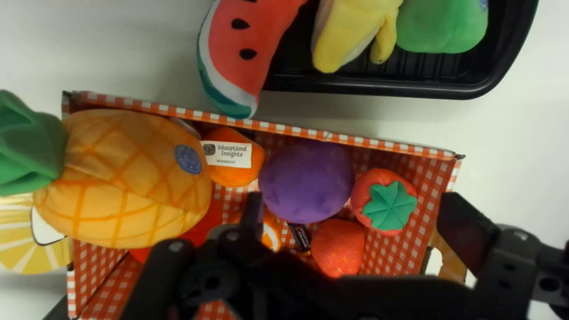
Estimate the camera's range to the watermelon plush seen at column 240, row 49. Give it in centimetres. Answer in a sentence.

It's about 18.5 cm away.

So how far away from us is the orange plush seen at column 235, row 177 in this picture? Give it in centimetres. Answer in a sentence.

It's roughly 25.7 cm from the lens.

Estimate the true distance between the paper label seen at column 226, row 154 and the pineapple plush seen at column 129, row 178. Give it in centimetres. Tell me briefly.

Estimated: 9.1 cm.

